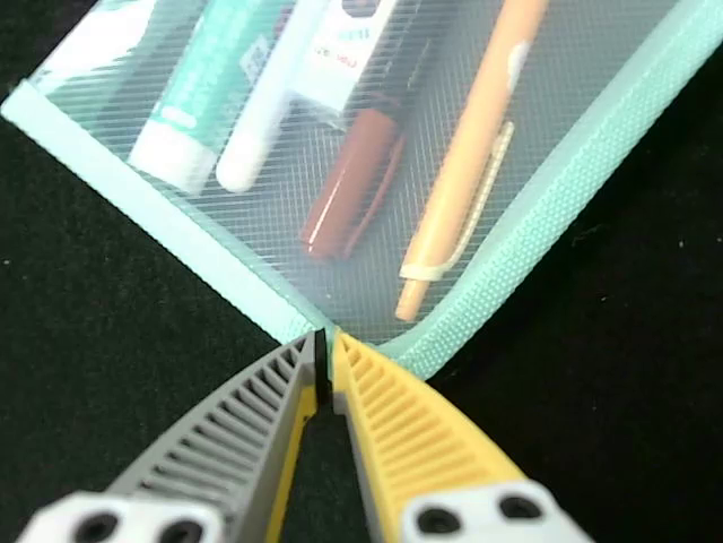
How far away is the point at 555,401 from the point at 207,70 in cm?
13.0

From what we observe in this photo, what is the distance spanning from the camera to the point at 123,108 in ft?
0.47

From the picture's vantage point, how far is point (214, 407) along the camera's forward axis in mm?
100

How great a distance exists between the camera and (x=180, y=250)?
0.14 meters

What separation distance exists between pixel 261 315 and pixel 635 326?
99 mm

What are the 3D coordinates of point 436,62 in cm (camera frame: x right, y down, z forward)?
(2.5, -5.8, 14.7)

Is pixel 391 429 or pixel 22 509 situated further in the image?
pixel 22 509

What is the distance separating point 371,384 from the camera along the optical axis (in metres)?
0.11

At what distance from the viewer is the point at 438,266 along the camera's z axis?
0.14 metres

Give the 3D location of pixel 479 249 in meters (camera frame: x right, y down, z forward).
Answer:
(0.036, -0.004, 0.141)

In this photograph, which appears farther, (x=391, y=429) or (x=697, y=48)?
(x=697, y=48)

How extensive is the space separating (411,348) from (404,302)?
0.047ft

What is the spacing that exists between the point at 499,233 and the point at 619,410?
0.181 ft

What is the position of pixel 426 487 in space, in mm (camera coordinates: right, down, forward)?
(12, 35, 82)

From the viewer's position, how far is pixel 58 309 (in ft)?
0.49

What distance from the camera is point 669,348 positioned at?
13.5 cm

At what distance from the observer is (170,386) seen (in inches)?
5.72

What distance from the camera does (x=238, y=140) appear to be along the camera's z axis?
0.481ft

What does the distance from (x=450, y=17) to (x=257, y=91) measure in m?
0.06

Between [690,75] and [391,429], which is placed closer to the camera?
[391,429]

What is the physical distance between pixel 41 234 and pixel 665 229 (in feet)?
0.58
